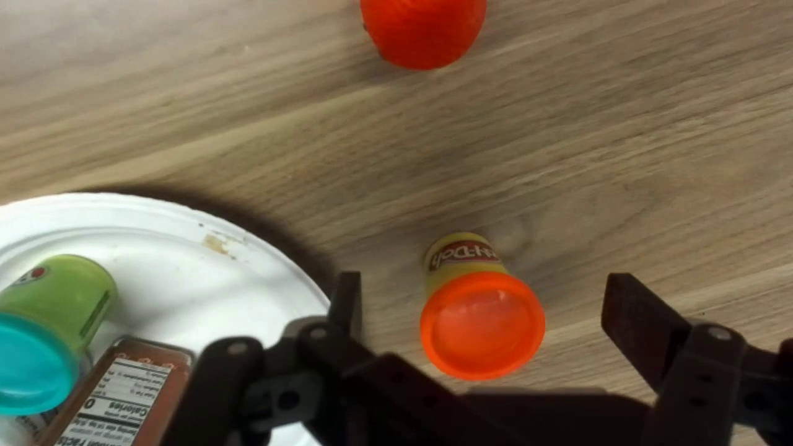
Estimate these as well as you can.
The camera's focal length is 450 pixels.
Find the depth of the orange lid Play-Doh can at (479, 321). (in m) 0.187
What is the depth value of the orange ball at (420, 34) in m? 0.149
